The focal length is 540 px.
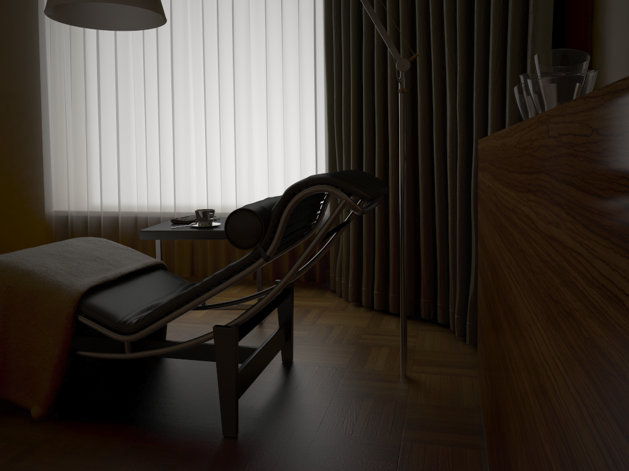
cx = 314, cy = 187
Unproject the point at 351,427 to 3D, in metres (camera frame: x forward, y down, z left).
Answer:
(1.70, 0.76, -0.12)

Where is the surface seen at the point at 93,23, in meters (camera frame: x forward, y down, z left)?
(2.32, -0.70, 0.94)

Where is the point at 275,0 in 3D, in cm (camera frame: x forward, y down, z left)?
(347, -119, 25)

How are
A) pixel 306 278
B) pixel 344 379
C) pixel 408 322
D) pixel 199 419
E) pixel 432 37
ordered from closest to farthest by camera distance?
pixel 199 419, pixel 344 379, pixel 432 37, pixel 408 322, pixel 306 278

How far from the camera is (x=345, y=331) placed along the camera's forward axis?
263cm

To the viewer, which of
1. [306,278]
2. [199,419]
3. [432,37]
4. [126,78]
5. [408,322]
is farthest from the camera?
[126,78]

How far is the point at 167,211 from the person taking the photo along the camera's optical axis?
146 inches

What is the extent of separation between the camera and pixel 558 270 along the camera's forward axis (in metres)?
0.49

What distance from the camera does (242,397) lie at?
1930 mm

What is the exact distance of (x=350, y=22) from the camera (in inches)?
119

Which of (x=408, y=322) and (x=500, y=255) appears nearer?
(x=500, y=255)

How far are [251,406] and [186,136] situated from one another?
2.18m

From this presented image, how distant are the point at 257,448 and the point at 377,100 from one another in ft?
6.01

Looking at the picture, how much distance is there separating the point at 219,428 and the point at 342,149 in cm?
185

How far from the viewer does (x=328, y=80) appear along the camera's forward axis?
3271mm

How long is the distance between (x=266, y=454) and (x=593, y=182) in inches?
57.2

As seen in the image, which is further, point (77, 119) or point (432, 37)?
point (77, 119)

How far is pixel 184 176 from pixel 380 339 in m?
1.82

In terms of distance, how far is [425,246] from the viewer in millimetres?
2709

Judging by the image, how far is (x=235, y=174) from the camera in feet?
11.7

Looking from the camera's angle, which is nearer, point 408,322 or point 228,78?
point 408,322

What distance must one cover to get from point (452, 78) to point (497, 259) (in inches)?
60.7

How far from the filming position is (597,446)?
0.36 metres
